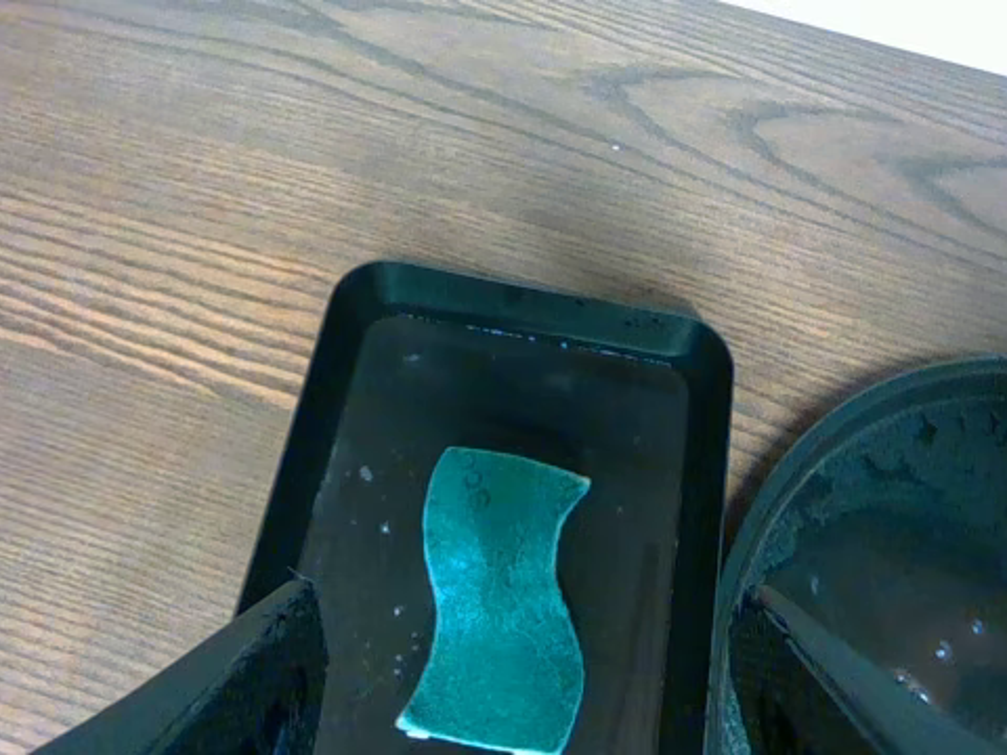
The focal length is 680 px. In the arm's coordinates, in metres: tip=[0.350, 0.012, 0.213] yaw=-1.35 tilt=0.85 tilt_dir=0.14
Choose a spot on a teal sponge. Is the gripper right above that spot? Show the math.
Teal sponge: at (502, 598)
Going straight down, the gripper lands at: (480, 642)
Offset right in the picture ≈ 0.008 m
Offset up in the picture ≈ 0.017 m
Picture right, in the arm's axes = (cos(yaw), sin(yaw)) = (cos(-1.35), sin(-1.35)) = (0.219, -0.976)
Picture up, in the arm's axes = (-sin(yaw), cos(yaw)) = (0.976, 0.219)
Move = offset right × picture right + offset up × picture up = 0.008 × (0.219, -0.976) + 0.017 × (0.976, 0.219) = (0.018, -0.004) m
Goal = tip + move = (0.350, 0.012) + (0.018, -0.004) = (0.368, 0.008) m
Distance to move = √(0.018² + (-0.004)²) = 0.018 m
Lined up (within 0.02 m)? 0.018 < 0.02, so yes
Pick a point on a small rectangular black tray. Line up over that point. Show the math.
Small rectangular black tray: at (376, 420)
Going straight down, the gripper lands at: (480, 642)
Offset right in the picture ≈ -0.054 m
Offset up in the picture ≈ 0.099 m
Picture right, in the arm's axes = (cos(yaw), sin(yaw)) = (cos(-1.35), sin(-1.35)) = (0.219, -0.976)
Picture up, in the arm's axes = (-sin(yaw), cos(yaw)) = (0.976, 0.219)
Move = offset right × picture right + offset up × picture up = -0.054 × (0.219, -0.976) + 0.099 × (0.976, 0.219) = (0.085, 0.074) m
Goal = tip + move = (0.350, 0.012) + (0.085, 0.074) = (0.435, 0.086) m
Distance to move = √(0.085² + 0.074²) = 0.113 m
Lined up before the move (within 0.02 m)? 0.113 ≥ 0.02, so no
